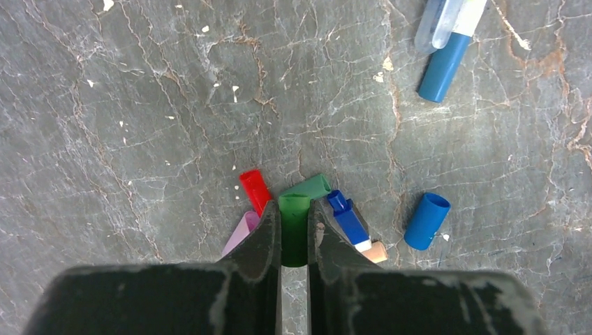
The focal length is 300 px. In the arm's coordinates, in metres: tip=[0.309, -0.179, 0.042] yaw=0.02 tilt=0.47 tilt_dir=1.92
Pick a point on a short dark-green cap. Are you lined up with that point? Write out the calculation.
Short dark-green cap: at (294, 234)
Where the gripper would land: (305, 179)
Error right in the picture ≈ 0.005 m (measured parallel to the ground, though from here the point appears left of the landing spot)
Error up in the picture ≈ 0.010 m (measured parallel to the ground, though from here the point appears below the landing spot)
Picture right, in the arm's axes = (cos(yaw), sin(yaw)) = (cos(0.02), sin(0.02)) = (1.000, 0.020)
Picture up, in the arm's axes = (-sin(yaw), cos(yaw)) = (-0.020, 1.000)
Move = error right · picture right + error up · picture up = 0.005 · (1.000, 0.020) + 0.010 · (-0.020, 1.000) = (0.005, 0.010) m
New position = tip + move = (0.309, -0.179) + (0.005, 0.010) = (0.314, -0.169) m
Length of the move = √(0.005² + 0.010²) = 0.011 m
Lined up (within 0.02 m)? 0.011 < 0.02, so yes
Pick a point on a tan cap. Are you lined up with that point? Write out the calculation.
Tan cap: at (377, 252)
Where the gripper would land: (305, 179)
Error right in the picture ≈ 0.045 m
Error up in the picture ≈ -0.047 m
Picture right, in the arm's axes = (cos(yaw), sin(yaw)) = (cos(0.02), sin(0.02)) = (1.000, 0.020)
Picture up, in the arm's axes = (-sin(yaw), cos(yaw)) = (-0.020, 1.000)
Move = error right · picture right + error up · picture up = 0.045 · (1.000, 0.020) + (-0.047) · (-0.020, 1.000) = (0.046, -0.046) m
New position = tip + move = (0.309, -0.179) + (0.046, -0.046) = (0.355, -0.225) m
Length of the move = √(0.046² + (-0.046)²) = 0.065 m
Lined up (within 0.02 m)? 0.065 ≥ 0.02, so no
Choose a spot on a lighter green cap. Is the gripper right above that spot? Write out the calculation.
Lighter green cap: at (308, 187)
Where the gripper would land: (305, 179)
Error right in the picture ≈ 0.003 m
Error up in the picture ≈ -0.004 m
Picture right, in the arm's axes = (cos(yaw), sin(yaw)) = (cos(0.02), sin(0.02)) = (1.000, 0.020)
Picture up, in the arm's axes = (-sin(yaw), cos(yaw)) = (-0.020, 1.000)
Move = error right · picture right + error up · picture up = 0.003 · (1.000, 0.020) + (-0.004) · (-0.020, 1.000) = (0.003, -0.004) m
New position = tip + move = (0.309, -0.179) + (0.003, -0.004) = (0.312, -0.183) m
Length of the move = √(0.003² + (-0.004)²) = 0.005 m
Lined up (within 0.02 m)? 0.005 < 0.02, so yes
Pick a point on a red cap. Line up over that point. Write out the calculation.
Red cap: at (254, 191)
Where the gripper would land: (305, 179)
Error right in the picture ≈ -0.029 m
Error up in the picture ≈ -0.007 m
Picture right, in the arm's axes = (cos(yaw), sin(yaw)) = (cos(0.02), sin(0.02)) = (1.000, 0.020)
Picture up, in the arm's axes = (-sin(yaw), cos(yaw)) = (-0.020, 1.000)
Move = error right · picture right + error up · picture up = -0.029 · (1.000, 0.020) + (-0.007) · (-0.020, 1.000) = (-0.029, -0.008) m
New position = tip + move = (0.309, -0.179) + (-0.029, -0.008) = (0.280, -0.187) m
Length of the move = √((-0.029)² + (-0.008)²) = 0.030 m
Already lined up (within 0.02 m)? 0.030 ≥ 0.02, so no
